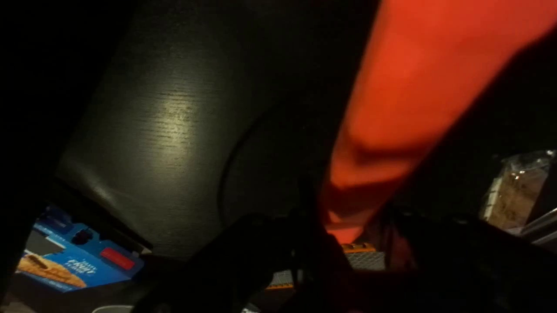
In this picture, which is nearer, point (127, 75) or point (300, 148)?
point (127, 75)

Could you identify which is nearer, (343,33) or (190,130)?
(343,33)

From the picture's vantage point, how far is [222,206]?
387mm

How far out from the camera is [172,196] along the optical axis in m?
0.38

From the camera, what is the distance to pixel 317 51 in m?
0.24

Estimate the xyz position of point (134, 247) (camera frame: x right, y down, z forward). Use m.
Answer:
(-0.207, 0.127, 0.453)

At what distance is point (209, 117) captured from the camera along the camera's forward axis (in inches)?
11.54

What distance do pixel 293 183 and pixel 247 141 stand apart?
7.3 centimetres

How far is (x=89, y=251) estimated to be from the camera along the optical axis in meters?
0.41

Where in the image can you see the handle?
(405, 95)

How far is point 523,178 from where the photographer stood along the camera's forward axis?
0.30m

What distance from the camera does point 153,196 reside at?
1.257 ft

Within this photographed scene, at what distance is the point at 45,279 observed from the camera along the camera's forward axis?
1.531 ft

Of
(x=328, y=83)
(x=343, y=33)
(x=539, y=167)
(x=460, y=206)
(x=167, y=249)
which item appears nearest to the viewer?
(x=343, y=33)

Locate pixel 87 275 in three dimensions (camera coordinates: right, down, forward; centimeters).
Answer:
(-27.1, 16.5, 44.9)

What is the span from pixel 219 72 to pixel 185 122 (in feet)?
0.22

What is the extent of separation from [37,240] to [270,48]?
0.37 meters

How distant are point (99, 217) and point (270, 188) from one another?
0.758 feet
